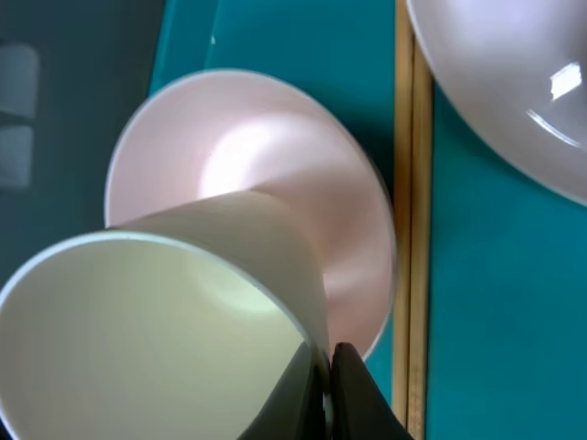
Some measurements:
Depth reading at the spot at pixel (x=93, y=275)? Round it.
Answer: 11 cm
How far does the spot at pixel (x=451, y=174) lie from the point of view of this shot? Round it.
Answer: 15 cm
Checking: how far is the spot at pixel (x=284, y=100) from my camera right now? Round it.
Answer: 15 cm
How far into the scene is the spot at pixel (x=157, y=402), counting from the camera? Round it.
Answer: 12 cm
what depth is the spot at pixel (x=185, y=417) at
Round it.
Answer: 12 cm
